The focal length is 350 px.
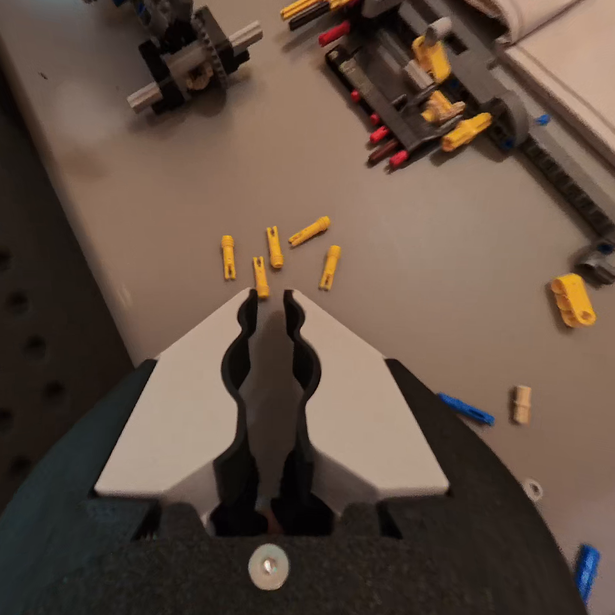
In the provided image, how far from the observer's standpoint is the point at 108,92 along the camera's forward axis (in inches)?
7.20

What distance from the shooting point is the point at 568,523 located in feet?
0.496

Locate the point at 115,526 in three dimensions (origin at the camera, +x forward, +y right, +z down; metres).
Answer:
(0.053, -0.033, 0.037)

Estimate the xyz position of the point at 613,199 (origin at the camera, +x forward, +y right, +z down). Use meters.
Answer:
(0.183, 0.142, -0.050)

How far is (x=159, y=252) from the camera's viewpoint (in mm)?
167

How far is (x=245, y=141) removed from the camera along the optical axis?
181 mm

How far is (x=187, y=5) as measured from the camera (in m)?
0.159

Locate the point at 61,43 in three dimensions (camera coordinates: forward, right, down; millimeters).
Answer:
(187, -138, -145)

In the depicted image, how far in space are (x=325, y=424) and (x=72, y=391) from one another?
116 mm

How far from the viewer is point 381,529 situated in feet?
0.200

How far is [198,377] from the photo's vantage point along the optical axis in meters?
0.086

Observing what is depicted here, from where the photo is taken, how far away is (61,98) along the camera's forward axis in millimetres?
181

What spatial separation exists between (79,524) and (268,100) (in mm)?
197

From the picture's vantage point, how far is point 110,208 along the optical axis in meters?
0.170

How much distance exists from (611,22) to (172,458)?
0.911 ft
